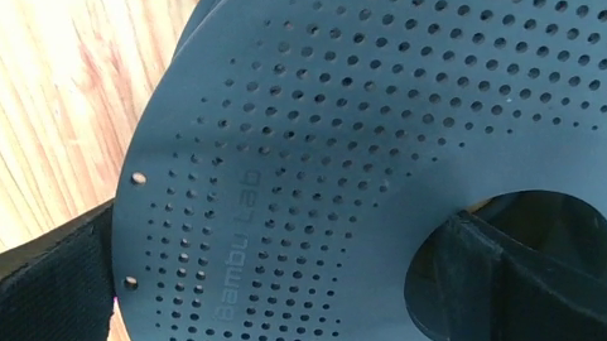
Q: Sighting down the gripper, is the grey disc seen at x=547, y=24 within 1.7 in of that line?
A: no
